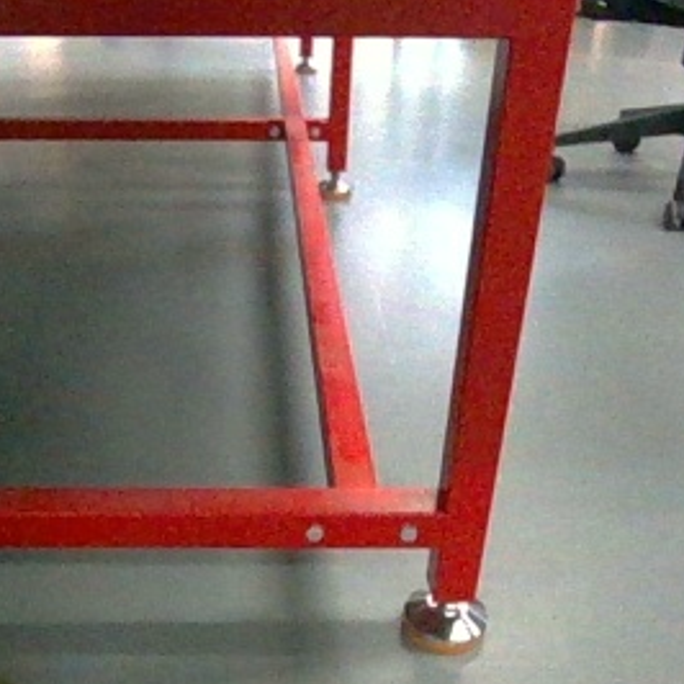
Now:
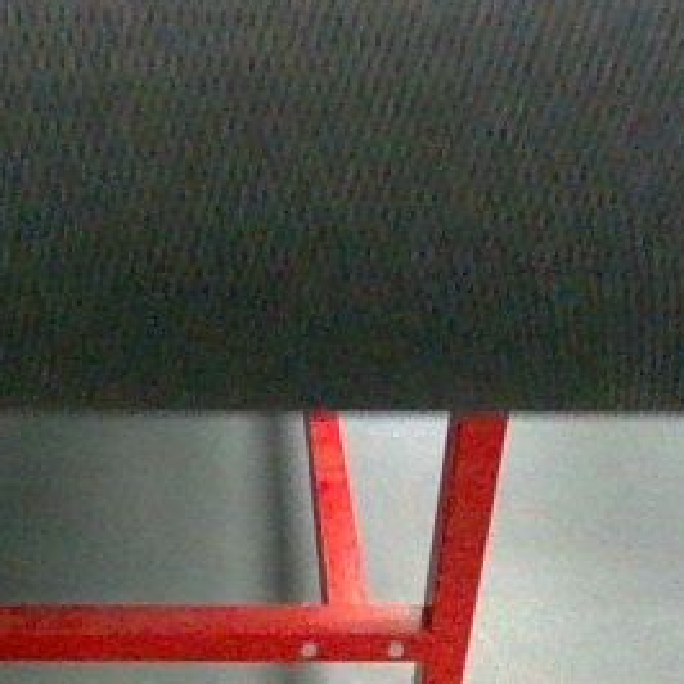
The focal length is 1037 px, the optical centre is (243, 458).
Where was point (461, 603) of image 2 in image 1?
[477, 489]
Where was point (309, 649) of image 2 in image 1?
[316, 532]
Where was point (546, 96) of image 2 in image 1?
out of view
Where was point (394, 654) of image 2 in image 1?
[407, 538]
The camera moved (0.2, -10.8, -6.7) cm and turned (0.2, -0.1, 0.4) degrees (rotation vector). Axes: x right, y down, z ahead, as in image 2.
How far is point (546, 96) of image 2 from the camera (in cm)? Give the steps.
In image 1: out of view, so can't triangulate
Depth: about 11.3 cm
